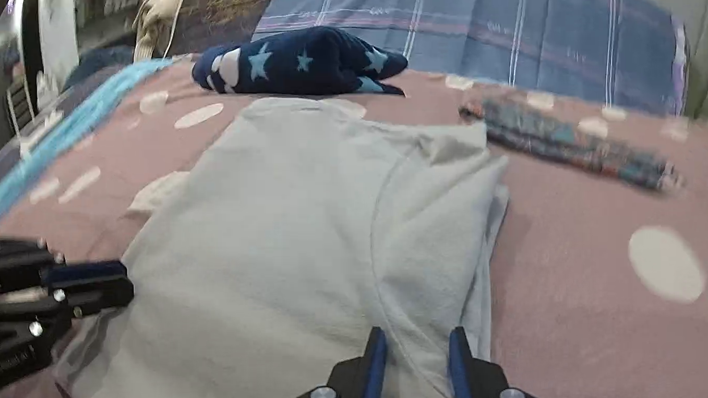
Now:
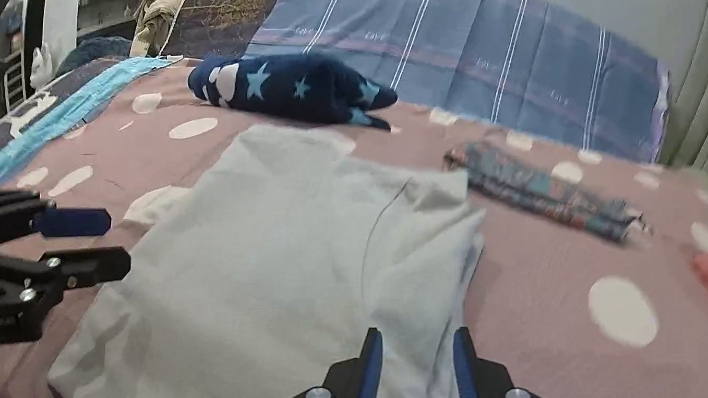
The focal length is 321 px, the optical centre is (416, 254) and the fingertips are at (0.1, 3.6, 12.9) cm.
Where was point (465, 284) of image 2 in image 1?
[490, 240]
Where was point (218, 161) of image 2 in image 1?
[219, 139]
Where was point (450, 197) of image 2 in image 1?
[467, 147]
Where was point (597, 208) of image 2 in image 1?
[627, 156]
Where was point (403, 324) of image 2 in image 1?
[420, 287]
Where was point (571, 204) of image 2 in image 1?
[600, 152]
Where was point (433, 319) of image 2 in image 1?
[454, 279]
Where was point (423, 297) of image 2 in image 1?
[441, 255]
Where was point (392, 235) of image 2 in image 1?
[404, 191]
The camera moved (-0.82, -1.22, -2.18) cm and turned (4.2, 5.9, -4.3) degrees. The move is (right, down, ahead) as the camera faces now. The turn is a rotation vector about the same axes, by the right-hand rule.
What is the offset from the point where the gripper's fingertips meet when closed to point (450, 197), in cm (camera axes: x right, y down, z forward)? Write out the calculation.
Same point in image 1: (467, 147)
Lens distortion: too large to triangulate
Estimated depth ≈ 24.1 cm
Right of the camera = (x - centre x) · depth / focal length = (450 - 416) · 24.1 / 321 = 2.6 cm
Down from the camera = (y - centre y) · depth / focal length = (197 - 254) · 24.1 / 321 = -4.3 cm
Offset = (right, down, depth) - fingertips = (2.6, -4.3, 24.1) - (0.1, 3.6, 12.9) = (2.5, -7.9, 11.2) cm
Is that point where the fingertips would close? no
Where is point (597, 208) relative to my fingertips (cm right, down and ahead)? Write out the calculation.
Same point in image 1: (627, 156)
Lens distortion: too large to triangulate
Estimated depth ≈ 29.7 cm
Right of the camera ≈ 19.0 cm
Down from the camera ≈ -4.8 cm
Offset = (right, down, depth) - fingertips = (19.0, -4.8, 29.7) - (0.1, 3.6, 12.9) = (18.9, -8.4, 16.8) cm
Is that point where the fingertips would close? no
